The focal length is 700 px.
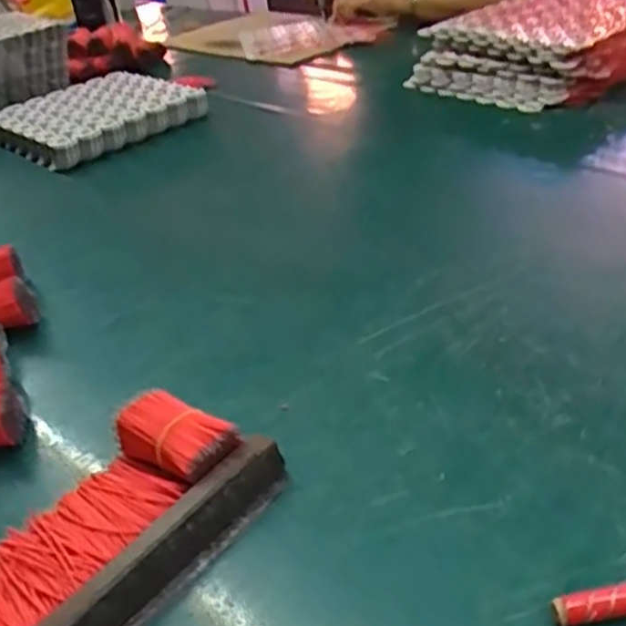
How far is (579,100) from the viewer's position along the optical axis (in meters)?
0.786

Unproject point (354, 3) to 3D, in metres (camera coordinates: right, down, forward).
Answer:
(0.073, -0.538, 1.193)

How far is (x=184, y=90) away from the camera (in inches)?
35.88

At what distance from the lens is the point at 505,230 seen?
565 mm

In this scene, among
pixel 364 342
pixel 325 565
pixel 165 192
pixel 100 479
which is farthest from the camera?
pixel 165 192

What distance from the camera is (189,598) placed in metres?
0.328

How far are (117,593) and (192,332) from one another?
0.222 m

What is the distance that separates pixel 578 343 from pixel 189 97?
63.6 centimetres

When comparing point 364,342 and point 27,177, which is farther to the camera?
point 27,177

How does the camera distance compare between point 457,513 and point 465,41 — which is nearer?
point 457,513

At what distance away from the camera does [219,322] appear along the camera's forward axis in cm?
50.9

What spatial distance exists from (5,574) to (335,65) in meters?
1.208

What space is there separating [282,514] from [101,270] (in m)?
0.332

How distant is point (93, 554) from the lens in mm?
345

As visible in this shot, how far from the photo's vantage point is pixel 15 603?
0.330 metres

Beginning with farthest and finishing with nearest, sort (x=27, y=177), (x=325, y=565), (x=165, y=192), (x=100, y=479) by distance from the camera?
(x=27, y=177), (x=165, y=192), (x=100, y=479), (x=325, y=565)

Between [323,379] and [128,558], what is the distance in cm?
16.5

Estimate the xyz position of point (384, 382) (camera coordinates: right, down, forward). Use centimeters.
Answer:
(4.4, 4.3, 43.3)

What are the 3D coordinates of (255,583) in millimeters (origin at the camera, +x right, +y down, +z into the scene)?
(-26, 123, 326)

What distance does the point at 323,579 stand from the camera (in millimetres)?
322

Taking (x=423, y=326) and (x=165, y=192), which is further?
(x=165, y=192)

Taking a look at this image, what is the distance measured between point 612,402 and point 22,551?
0.318m

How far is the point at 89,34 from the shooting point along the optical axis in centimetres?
119.5
